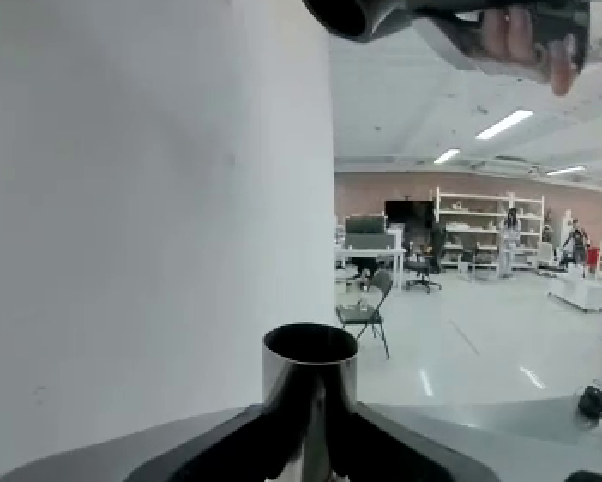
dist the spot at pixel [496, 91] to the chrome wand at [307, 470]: 3.90m
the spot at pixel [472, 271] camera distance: 4.77m
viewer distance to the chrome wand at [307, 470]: 0.07m
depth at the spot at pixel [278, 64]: 0.48m
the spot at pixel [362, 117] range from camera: 3.73m
